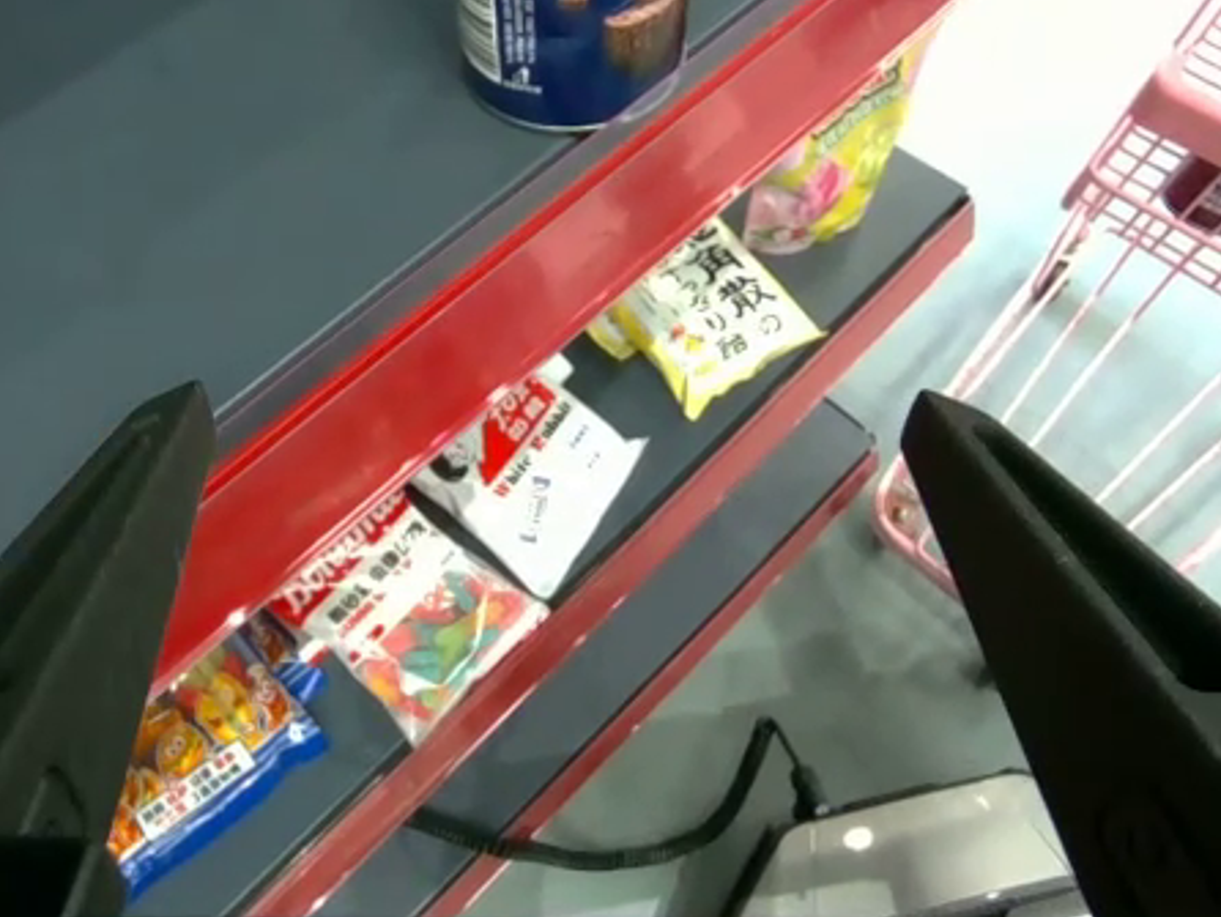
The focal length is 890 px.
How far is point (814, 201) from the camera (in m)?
0.684
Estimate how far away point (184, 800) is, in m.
0.550
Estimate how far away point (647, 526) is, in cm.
64.8
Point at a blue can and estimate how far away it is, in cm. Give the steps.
Pixel: (573, 15)
Edges: (461, 41), (683, 41)
Apparent size = 683 - 461 = 222 px
Actual size ≈ 6.0 cm
Distance from the camera = focal length × actual size / apparent size = 890 × 6.0 / 222 = 24.1 cm
